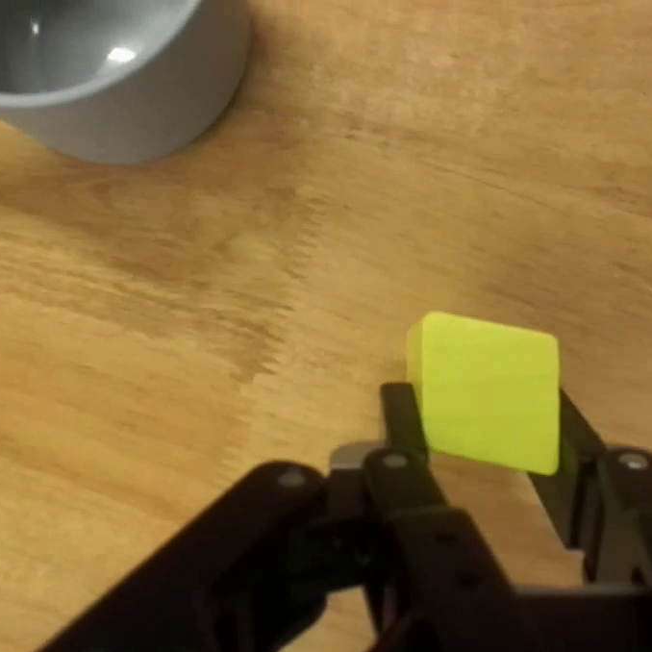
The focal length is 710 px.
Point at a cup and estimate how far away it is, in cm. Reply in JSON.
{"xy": [138, 120], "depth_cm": 17.3}
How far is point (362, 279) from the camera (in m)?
0.20
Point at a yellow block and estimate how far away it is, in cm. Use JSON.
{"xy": [490, 393], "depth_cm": 14.5}
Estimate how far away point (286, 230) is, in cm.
20.4
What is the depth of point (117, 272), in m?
0.21
